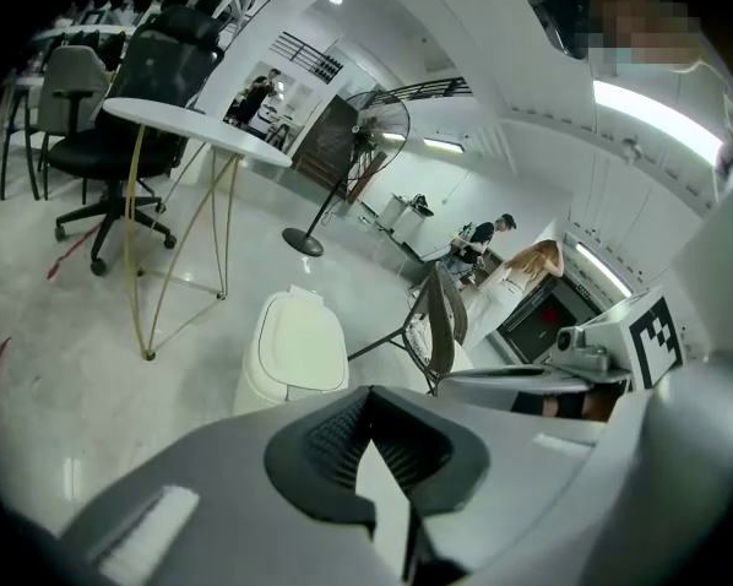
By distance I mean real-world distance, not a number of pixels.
Between the spot at (535, 352) and the spot at (390, 348), the distance is 4.99 meters.
Of the spot at (508, 194) and the spot at (271, 259), the lower depth value goes to the spot at (271, 259).
From where the picture was taken, the spot at (390, 348) is about 1.30 meters away.
